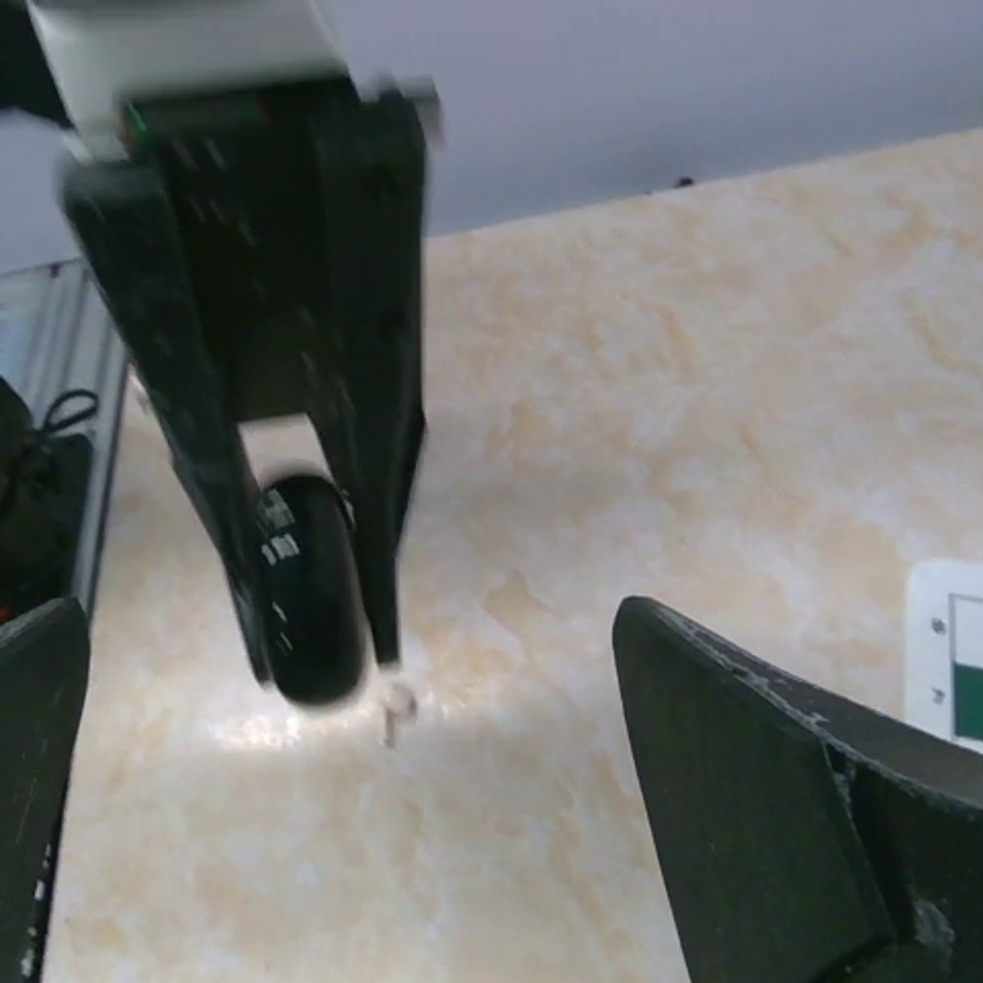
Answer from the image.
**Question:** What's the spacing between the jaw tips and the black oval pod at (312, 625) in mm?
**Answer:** 35

